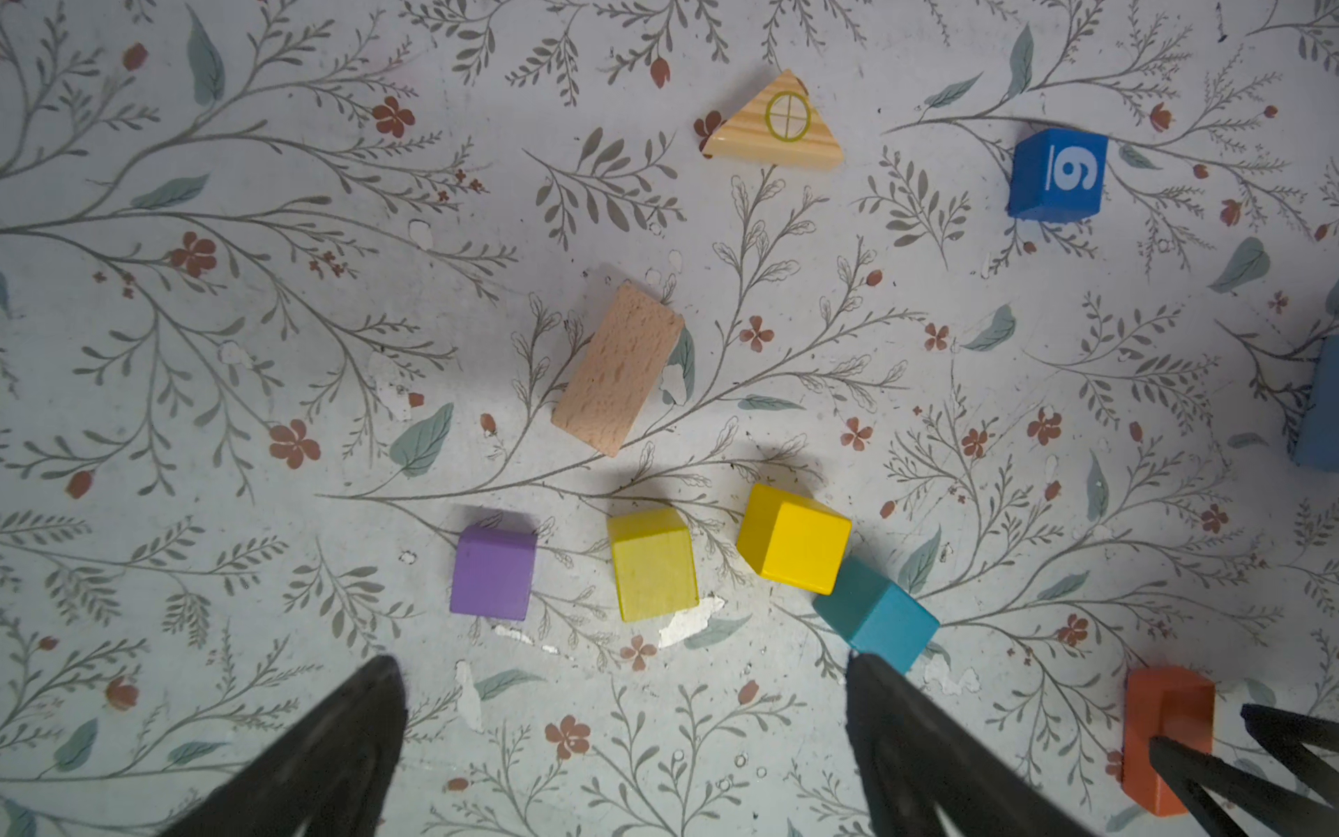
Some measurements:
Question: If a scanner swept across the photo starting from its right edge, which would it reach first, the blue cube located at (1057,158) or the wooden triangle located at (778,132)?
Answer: the blue cube

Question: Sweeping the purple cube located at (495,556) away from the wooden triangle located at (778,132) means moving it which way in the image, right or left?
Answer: left

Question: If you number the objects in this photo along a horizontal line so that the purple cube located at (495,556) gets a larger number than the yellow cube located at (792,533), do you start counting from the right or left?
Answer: right

